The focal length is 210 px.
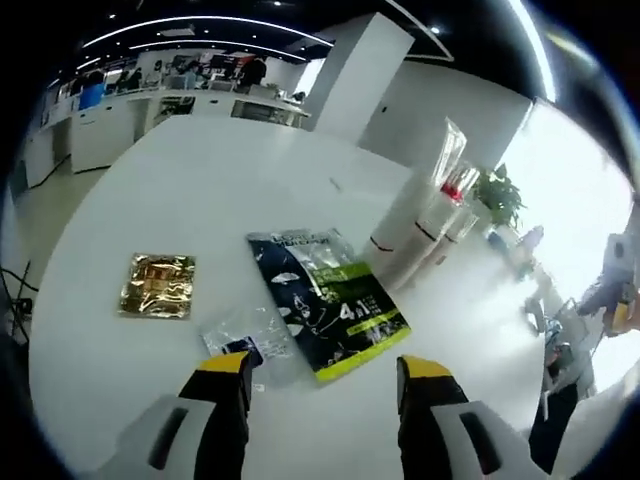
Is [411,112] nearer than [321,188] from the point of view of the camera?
No

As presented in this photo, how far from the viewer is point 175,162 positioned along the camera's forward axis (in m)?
0.29

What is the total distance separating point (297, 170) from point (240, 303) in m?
0.35

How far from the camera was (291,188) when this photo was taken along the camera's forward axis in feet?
1.18

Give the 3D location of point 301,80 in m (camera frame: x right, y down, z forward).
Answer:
(-0.698, -4.964, 4.224)

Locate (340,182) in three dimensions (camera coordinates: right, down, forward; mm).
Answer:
(32, -183, 473)

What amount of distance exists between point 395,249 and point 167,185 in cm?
33.5

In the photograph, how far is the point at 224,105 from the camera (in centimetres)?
144.5

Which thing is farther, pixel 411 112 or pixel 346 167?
pixel 411 112

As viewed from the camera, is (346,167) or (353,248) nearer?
(353,248)

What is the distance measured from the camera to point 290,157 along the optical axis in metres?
0.49

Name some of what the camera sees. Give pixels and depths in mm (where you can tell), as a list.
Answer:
- white pillar (351, 75)
- white table (200, 211): 229 mm
- flat dark green-edged sachet (326, 300): 205 mm

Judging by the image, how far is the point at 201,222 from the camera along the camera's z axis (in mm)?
217

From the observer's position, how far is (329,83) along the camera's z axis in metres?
1.90

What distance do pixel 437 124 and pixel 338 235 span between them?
2907 mm

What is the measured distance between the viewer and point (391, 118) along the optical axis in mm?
2620

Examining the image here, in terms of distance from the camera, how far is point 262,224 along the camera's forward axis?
25.8 cm
